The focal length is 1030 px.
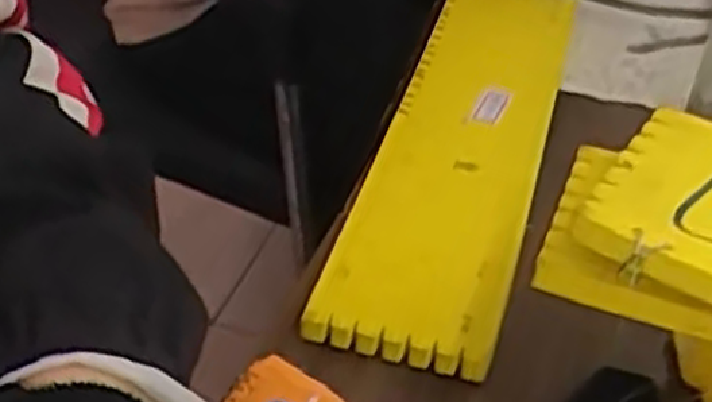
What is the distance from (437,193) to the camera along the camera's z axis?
509mm

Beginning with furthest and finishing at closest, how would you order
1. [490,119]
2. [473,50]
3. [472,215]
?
1. [473,50]
2. [490,119]
3. [472,215]

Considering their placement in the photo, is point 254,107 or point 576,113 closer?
point 576,113

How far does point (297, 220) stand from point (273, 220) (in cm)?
3.4

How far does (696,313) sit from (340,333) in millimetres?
149

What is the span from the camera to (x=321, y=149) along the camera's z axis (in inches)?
38.35

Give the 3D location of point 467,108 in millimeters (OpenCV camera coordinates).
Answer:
(60, -50, 568)

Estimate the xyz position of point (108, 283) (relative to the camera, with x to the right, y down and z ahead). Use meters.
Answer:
(-0.063, 0.021, 0.259)

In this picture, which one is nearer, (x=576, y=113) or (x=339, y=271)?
(x=339, y=271)

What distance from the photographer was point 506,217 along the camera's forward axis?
1.633 ft

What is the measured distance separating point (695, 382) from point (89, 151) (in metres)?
0.263

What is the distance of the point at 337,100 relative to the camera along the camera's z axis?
93.4cm

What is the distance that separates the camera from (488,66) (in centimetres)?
61.0

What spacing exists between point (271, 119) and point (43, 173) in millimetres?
585

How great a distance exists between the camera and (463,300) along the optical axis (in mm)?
444

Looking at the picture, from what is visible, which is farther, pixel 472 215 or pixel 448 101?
pixel 448 101

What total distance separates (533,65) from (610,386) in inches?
10.39

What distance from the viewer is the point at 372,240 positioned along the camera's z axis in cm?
48.0

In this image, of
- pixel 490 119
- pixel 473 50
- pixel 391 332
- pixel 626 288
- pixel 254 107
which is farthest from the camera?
pixel 254 107

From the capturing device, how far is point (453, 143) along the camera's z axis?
54.1 cm

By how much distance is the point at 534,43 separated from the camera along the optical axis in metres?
0.649

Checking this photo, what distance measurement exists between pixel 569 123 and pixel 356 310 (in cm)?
25.4

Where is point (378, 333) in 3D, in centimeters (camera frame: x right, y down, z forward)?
(0.9, 5.6, 43.0)
